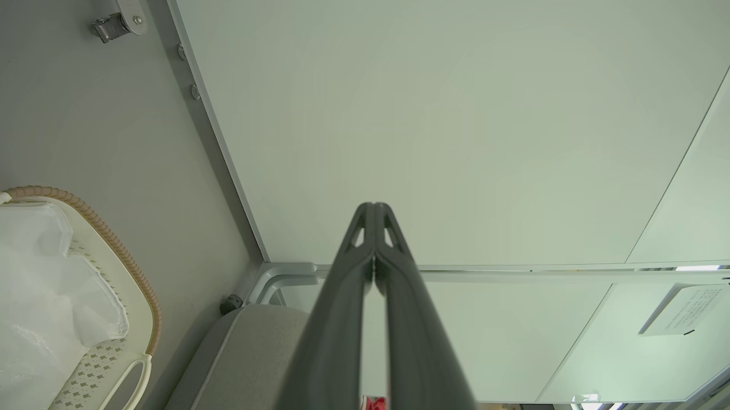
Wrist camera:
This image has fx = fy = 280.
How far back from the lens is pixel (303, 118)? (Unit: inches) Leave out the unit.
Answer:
24.5
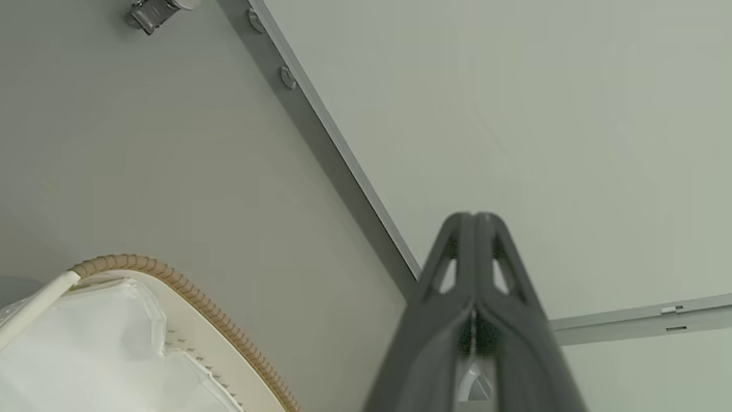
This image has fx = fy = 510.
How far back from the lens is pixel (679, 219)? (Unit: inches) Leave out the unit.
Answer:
27.6
